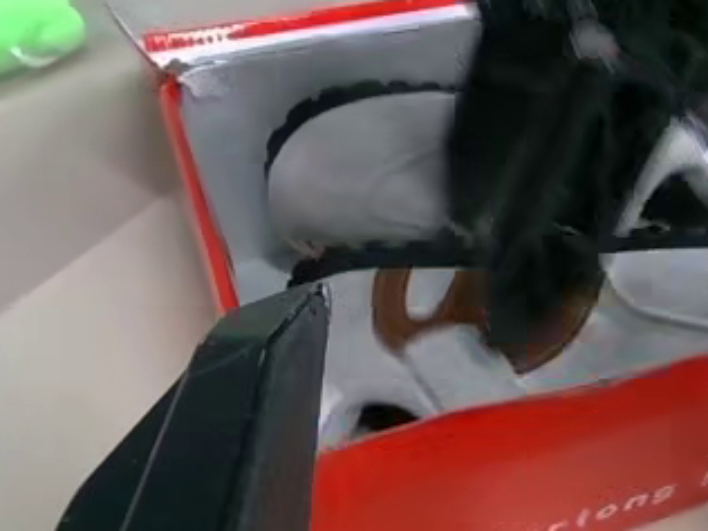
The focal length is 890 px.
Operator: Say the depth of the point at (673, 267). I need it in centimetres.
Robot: Approximately 21.6 centimetres
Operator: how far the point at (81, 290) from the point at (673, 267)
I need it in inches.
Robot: Approximately 7.8 inches
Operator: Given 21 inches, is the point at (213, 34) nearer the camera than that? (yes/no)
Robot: Yes
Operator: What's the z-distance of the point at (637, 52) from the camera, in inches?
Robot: Approximately 7.1 inches
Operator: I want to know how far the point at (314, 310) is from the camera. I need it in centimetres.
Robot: Approximately 9.7 centimetres
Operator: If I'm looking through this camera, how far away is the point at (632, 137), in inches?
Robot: Approximately 7.7 inches
